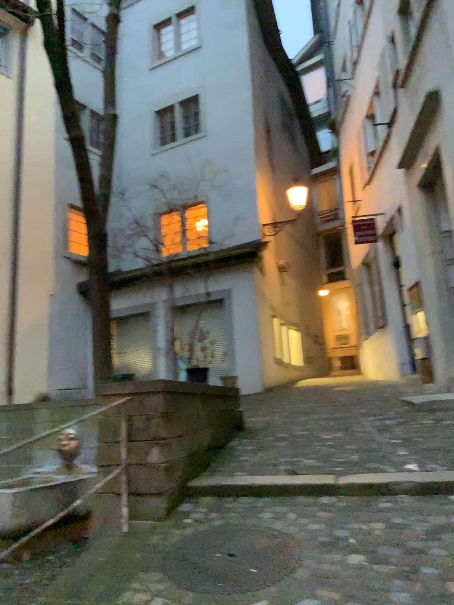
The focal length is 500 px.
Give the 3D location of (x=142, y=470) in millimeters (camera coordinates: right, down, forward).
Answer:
(-572, 1186, 3416)

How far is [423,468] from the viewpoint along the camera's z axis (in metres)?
3.43

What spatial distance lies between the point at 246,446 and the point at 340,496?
4.40 ft

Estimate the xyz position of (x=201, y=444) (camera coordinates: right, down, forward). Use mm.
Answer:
(-192, 1139, 3854)

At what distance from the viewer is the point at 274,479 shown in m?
3.46

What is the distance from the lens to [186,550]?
2686 mm

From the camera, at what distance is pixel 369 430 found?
4637 millimetres

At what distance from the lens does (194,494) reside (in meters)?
3.47

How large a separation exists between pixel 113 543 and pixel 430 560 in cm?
168

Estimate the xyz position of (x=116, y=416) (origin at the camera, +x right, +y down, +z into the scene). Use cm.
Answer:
(-74, 80, 337)

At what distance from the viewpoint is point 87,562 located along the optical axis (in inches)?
105

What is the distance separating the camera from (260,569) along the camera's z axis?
244 cm

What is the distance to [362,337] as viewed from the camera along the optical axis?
354 cm

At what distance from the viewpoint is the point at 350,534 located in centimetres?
271
